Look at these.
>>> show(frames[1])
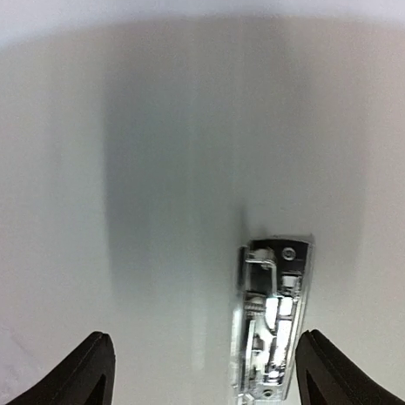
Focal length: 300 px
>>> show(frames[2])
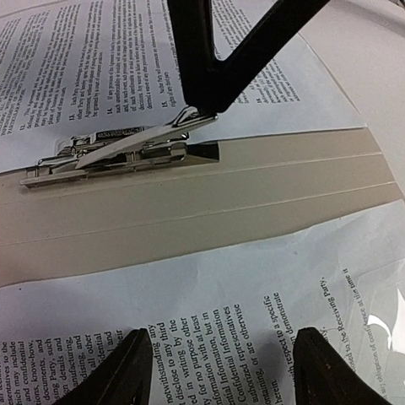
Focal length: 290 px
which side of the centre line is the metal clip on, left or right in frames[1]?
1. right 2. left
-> 1. right
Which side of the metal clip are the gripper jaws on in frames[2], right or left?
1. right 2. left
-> 1. right
